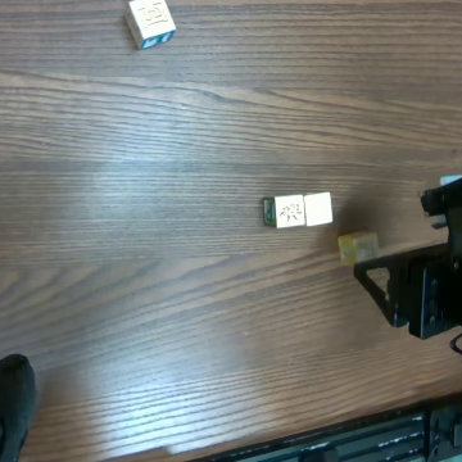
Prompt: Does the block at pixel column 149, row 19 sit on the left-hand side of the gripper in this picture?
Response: Yep.

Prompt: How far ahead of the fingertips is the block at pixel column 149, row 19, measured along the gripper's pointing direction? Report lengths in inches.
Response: 12.1

